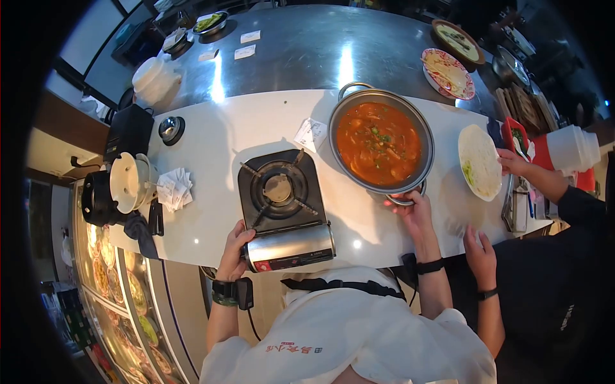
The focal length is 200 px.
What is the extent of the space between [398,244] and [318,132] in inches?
13.15

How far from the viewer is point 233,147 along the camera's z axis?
45.8 cm

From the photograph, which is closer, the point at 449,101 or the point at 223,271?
the point at 223,271

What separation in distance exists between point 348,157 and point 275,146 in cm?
17.8

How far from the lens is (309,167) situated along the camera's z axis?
40.3 centimetres

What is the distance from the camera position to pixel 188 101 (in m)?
0.499

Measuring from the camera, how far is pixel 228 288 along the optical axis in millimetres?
344

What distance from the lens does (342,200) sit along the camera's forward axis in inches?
17.93

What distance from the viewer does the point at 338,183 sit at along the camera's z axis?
46.0 centimetres

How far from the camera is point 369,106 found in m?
0.444

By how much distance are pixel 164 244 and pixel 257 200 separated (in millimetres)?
347

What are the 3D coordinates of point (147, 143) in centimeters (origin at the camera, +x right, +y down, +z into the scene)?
(-57.2, -17.3, 43.2)

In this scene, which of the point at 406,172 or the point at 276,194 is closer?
the point at 276,194

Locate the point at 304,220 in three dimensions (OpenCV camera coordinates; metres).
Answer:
(-0.035, 0.048, 0.393)

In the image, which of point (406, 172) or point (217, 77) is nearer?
point (406, 172)

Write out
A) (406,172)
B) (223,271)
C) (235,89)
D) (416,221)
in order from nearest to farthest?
1. (223,271)
2. (416,221)
3. (406,172)
4. (235,89)

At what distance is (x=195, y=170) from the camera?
1.471 ft

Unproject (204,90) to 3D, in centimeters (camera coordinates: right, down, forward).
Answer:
(-39.5, -35.5, 50.3)

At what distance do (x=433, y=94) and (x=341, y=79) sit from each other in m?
0.330

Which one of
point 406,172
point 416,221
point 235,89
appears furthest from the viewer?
point 235,89

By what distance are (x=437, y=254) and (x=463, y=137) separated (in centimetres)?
29.1

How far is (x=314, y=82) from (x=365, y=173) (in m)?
0.322

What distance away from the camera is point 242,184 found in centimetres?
38.9
